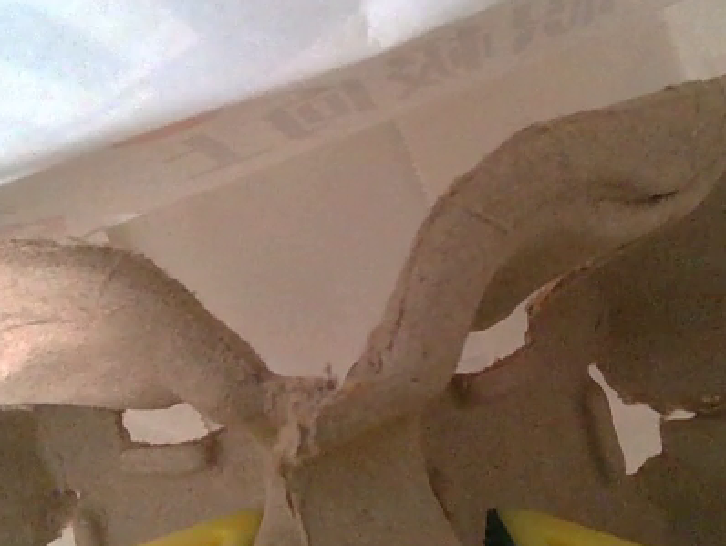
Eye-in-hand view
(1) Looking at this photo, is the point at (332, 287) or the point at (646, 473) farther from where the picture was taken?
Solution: The point at (332, 287) is the farther one.
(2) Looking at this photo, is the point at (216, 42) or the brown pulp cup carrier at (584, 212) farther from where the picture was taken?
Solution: The point at (216, 42) is the farther one.
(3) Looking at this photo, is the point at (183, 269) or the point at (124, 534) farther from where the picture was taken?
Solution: The point at (183, 269) is the farther one.
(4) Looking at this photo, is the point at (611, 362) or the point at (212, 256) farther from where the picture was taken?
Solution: The point at (212, 256) is the farther one.
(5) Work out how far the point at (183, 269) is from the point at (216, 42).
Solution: Looks like 5.7 centimetres.
